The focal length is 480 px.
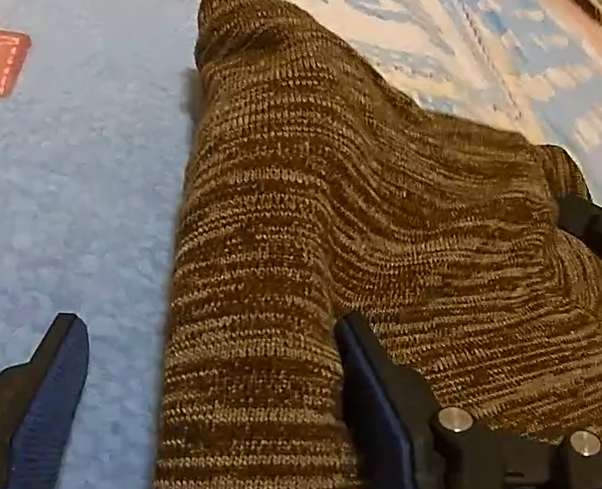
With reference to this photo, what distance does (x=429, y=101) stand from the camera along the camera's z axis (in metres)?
0.274

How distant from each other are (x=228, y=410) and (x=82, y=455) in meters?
0.039

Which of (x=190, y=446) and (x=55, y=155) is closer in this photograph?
(x=190, y=446)

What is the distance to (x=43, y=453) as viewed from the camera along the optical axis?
0.077 m

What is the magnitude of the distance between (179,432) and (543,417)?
113mm

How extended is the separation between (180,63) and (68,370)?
15.0 centimetres

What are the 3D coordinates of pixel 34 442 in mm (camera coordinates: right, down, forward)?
(-47, 38, 74)

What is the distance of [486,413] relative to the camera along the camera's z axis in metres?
0.128

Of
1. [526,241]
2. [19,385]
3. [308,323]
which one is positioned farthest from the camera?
[526,241]

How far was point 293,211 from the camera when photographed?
4.65 inches

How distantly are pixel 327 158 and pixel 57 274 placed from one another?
82 millimetres

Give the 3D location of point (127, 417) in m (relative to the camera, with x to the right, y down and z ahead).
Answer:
(-0.041, 0.043, 0.107)

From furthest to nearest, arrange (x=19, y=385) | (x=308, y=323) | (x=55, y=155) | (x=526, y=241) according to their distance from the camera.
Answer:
(x=526, y=241) → (x=55, y=155) → (x=308, y=323) → (x=19, y=385)

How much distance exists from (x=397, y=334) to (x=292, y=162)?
5.5 centimetres

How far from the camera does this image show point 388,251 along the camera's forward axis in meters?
0.142

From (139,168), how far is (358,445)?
11.2 cm

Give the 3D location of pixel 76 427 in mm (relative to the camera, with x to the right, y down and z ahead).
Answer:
(-51, 45, 99)

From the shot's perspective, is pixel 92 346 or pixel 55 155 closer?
pixel 92 346

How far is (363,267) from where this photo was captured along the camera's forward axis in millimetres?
134

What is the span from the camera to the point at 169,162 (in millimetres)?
161

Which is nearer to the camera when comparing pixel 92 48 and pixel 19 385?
pixel 19 385

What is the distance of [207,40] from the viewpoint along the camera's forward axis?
0.533 feet

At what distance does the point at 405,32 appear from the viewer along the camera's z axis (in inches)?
12.90
